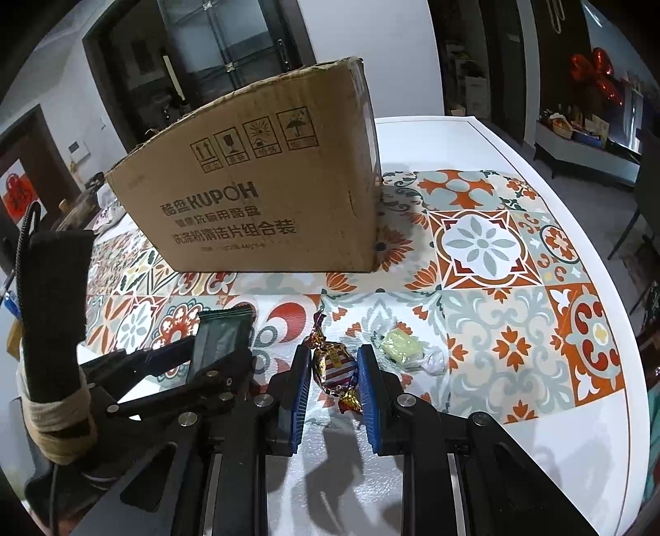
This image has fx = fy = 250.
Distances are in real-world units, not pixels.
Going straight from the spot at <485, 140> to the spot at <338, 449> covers 0.474 m.
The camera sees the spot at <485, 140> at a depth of 0.328 m.
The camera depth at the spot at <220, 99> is 0.099 m.
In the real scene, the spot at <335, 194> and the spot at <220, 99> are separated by 0.088 m, point to point.
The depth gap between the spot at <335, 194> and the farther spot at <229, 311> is 0.051 m.
